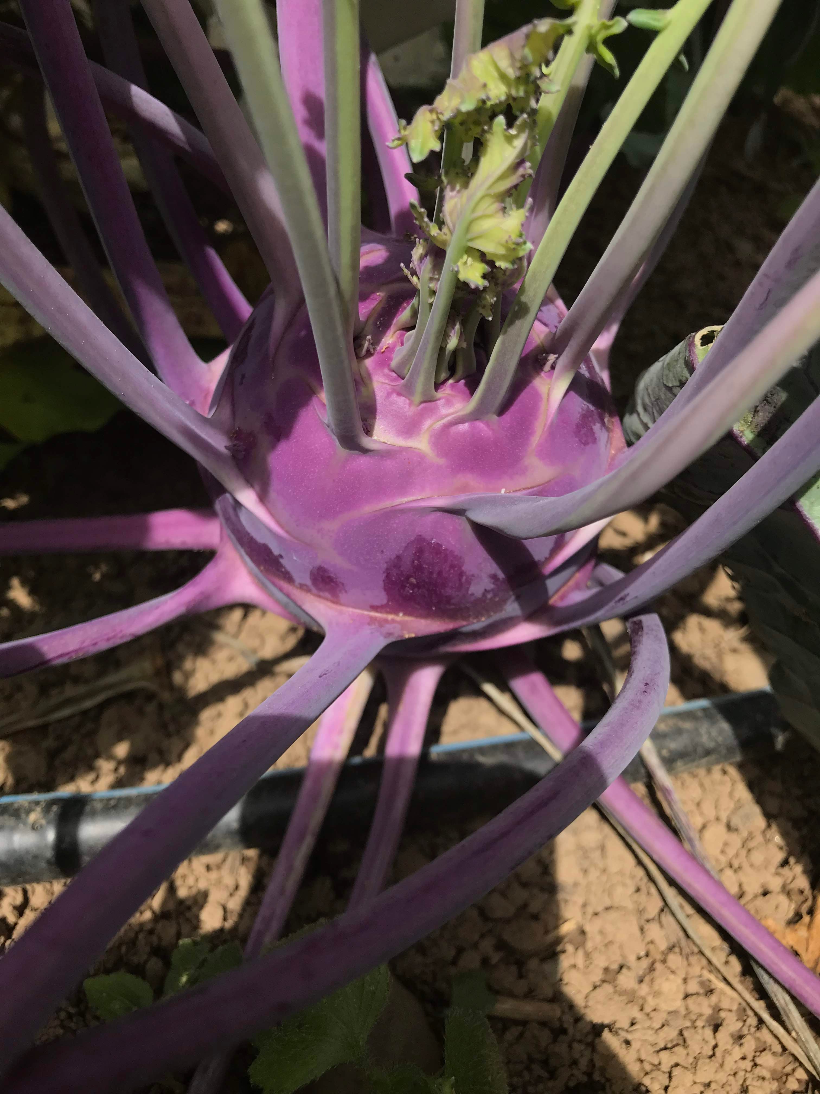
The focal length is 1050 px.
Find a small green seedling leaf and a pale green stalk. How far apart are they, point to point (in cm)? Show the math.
Small green seedling leaf: at (199, 964), depth ≈ 27.6 cm
Pale green stalk: at (436, 322), depth ≈ 20.2 cm
Offset across the image ≈ 16.4 cm
Depth offset = 27.6 - 20.2 = 7.4 cm
Straight-line distance = sqrt(offset across the image^2 + depth offset^2) = sqrt(16.4^2 + 7.4^2) = 18.0 cm
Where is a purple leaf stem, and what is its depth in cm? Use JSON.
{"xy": [311, 808], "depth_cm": 26.7}
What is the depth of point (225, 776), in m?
0.19
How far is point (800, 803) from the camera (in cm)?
31.4
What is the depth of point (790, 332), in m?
0.15
